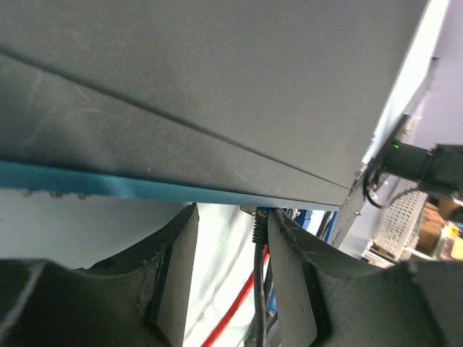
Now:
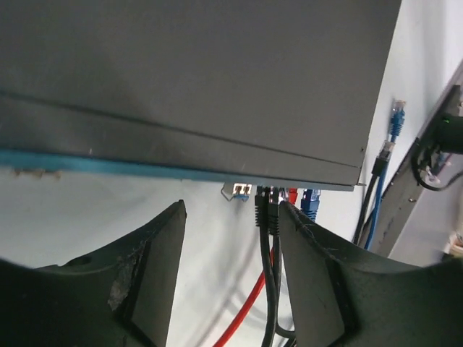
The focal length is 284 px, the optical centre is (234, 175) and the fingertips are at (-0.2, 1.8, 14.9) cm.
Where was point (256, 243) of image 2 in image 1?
[239, 253]
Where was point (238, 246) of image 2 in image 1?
[223, 257]
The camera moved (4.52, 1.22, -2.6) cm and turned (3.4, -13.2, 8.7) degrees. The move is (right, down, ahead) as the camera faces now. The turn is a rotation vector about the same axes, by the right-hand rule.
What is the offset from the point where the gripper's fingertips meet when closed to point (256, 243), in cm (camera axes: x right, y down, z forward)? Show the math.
In image 1: (239, 253)
Lens distortion: small
Without the rotation = (239, 253) rotated by (-3.4, 13.2, -8.7) degrees = (320, 268)
Shift in x = 320 - 256 = 64 px
Pixels from centre = 320 - 234 = 86 px
Depth = (focal length × move right - pixels from centre × move ahead) / shift = (284 × 4.52 - 86 × (-2.6)) / 64 = (1283.68 - (-223.6)) / 64 = 1507.28 / 64 = 23.6 cm
Right of the camera = (x - centre x) × depth / focal length = (256 - 234) × 23.6 / 284 = 1.8 cm
Down from the camera = (y - centre y) × depth / focal length = (243 - 175) × 23.6 / 284 = 5.7 cm
Offset = (right, down, depth) - fingertips = (1.8, 5.7, 23.6) - (-0.2, 1.8, 14.9) = (2.0, 3.9, 8.7) cm
Between the fingers? no
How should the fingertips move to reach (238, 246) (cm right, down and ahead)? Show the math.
In image 1: (223, 257)
Lens distortion: small
Without the rotation = (223, 257) rotated by (-3.4, 13.2, -8.7) degrees = (304, 273)
Shift in x = 304 - 238 = 66 px
Pixels from centre = 304 - 234 = 70 px
Depth = (focal length × move right - pixels from centre × move ahead) / shift = (284 × 4.52 - 70 × (-2.6)) / 66 = (1283.68 - (-182)) / 66 = 1465.68 / 66 = 22.2 cm
Right of the camera = (x - centre x) × depth / focal length = (238 - 234) × 22.2 / 284 = 0.3 cm
Down from the camera = (y - centre y) × depth / focal length = (246 - 175) × 22.2 / 284 = 5.5 cm
Offset = (right, down, depth) - fingertips = (0.3, 5.5, 22.2) - (-0.2, 1.8, 14.9) = (0.5, 3.7, 7.3) cm
Between the fingers? no
